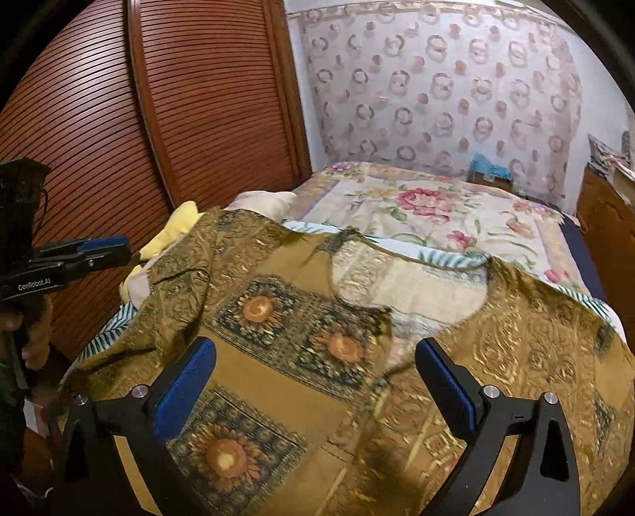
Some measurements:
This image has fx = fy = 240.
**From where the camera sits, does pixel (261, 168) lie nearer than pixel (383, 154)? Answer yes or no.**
Yes

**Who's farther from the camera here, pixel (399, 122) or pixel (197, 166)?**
That would be pixel (399, 122).

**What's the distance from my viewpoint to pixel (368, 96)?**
Roughly 1.48 m from the viewpoint.

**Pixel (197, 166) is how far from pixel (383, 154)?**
Looks like 1.32 m.

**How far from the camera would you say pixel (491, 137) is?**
Maybe 1.24 m.

